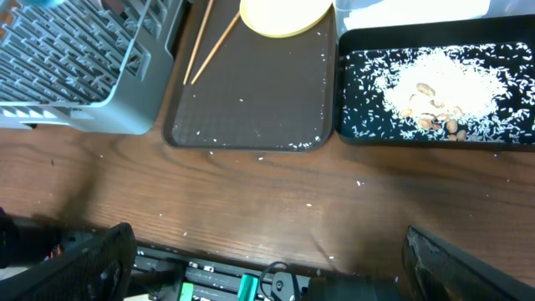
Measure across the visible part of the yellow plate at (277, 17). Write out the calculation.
Real size: about 15.3 cm
Edges: (242, 18), (321, 18)
Size in pixels = 321 - 242 = 79 px
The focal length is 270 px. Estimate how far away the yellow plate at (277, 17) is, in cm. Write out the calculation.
Distance from the camera = focal length * real size / size in pixels = 270 * 15.3 / 79 = 52.3 cm
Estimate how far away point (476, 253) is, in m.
0.305
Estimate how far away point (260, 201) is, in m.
0.400
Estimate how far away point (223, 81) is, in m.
0.501
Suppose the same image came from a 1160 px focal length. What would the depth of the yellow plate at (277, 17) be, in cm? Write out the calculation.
Distance from the camera = focal length * real size / size in pixels = 1160 * 15.3 / 79 = 224.7 cm
